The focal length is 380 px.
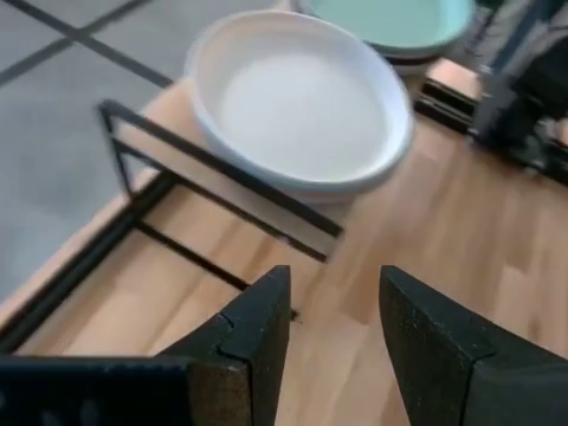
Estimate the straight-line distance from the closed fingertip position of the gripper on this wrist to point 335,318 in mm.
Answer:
321

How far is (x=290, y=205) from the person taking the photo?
26.2 centimetres

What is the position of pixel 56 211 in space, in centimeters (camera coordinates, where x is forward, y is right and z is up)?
(137.9, -79.5, 0.6)

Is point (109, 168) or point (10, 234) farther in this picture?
point (109, 168)

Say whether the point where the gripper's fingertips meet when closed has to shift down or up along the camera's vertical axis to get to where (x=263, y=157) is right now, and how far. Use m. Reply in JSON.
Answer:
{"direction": "up", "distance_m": 0.062}

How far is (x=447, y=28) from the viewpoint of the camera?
388mm

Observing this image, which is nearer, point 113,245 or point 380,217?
point 113,245

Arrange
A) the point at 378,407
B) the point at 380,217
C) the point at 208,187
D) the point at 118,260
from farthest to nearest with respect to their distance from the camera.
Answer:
the point at 380,217, the point at 118,260, the point at 378,407, the point at 208,187

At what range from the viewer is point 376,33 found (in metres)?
0.380

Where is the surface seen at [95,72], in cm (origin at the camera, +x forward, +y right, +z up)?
(177.7, -85.1, 63.4)

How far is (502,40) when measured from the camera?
6.634 ft

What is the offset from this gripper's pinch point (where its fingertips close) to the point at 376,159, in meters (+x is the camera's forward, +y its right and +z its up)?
(0.202, 0.060, 0.064)

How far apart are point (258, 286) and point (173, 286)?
0.342 meters

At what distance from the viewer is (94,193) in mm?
1441

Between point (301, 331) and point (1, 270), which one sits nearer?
point (301, 331)

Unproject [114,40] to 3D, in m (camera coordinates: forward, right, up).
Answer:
(1.915, -0.827, 0.841)

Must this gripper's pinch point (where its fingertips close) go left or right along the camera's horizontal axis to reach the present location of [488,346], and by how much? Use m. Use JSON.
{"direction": "right", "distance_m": 0.017}

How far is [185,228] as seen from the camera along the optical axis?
0.445m

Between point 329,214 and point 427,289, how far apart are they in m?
0.216

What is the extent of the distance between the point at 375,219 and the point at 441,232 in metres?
0.093

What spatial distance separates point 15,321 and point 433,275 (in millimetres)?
438

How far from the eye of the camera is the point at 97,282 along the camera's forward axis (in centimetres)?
39.7

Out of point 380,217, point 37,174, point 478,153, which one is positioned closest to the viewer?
point 380,217

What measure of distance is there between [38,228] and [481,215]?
54.05 inches

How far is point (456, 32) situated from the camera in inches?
14.99

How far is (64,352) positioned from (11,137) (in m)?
1.484

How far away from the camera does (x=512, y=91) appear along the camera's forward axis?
538mm
